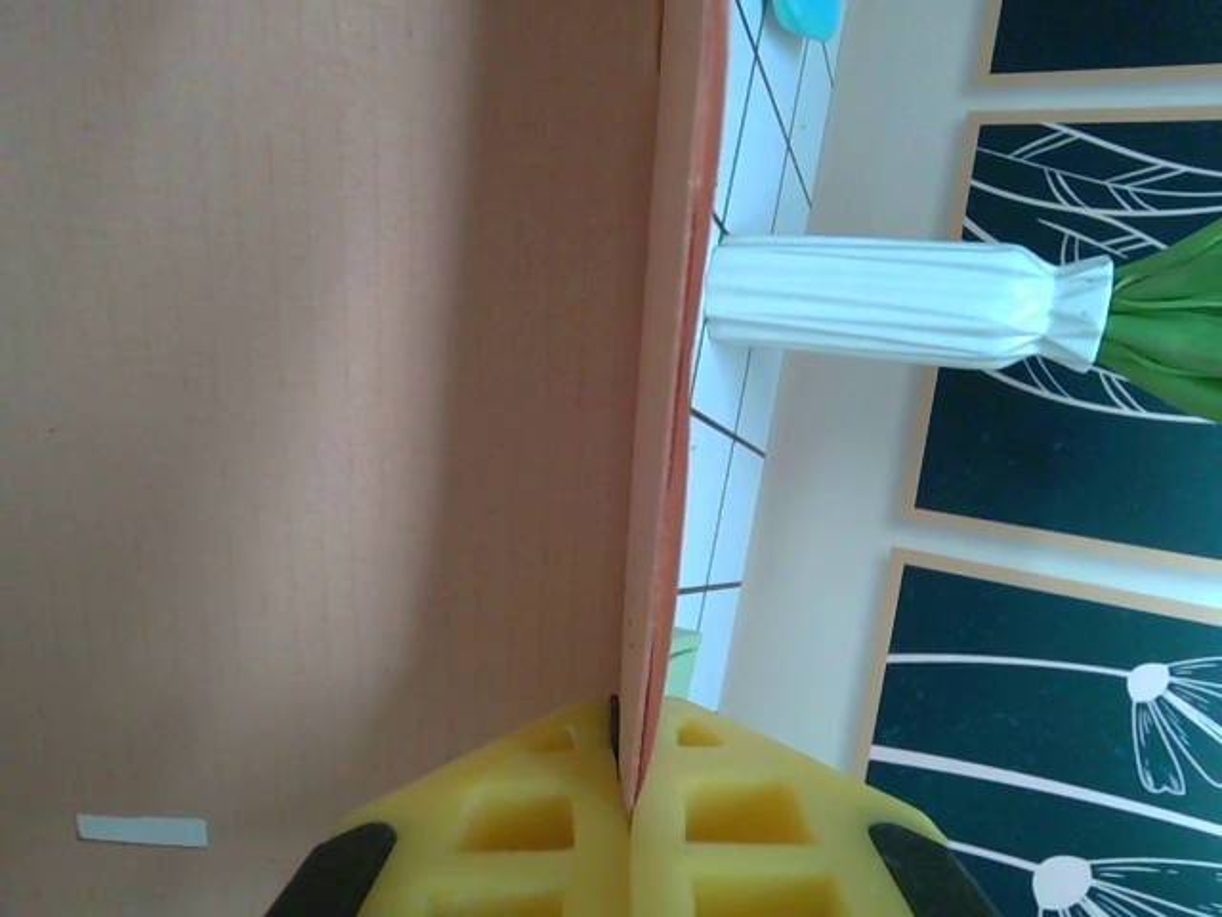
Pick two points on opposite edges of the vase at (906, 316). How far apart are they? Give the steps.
True span: about 5.7 cm
Endpoints: (904, 360), (912, 240)
Span in pixels = sqrt((912 - 904)^2 + (360 - 240)^2) = 120 px
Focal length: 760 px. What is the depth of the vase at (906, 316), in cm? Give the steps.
Depth = focal length * true span / span in pixels = 760 * 5.7 / 120 = 36.1 cm
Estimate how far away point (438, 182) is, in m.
0.095
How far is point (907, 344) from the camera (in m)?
0.361
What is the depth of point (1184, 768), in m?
0.493
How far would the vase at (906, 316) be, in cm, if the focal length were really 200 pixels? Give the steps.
Depth = focal length * true span / span in pixels = 200 * 5.7 / 120 = 9.5 cm
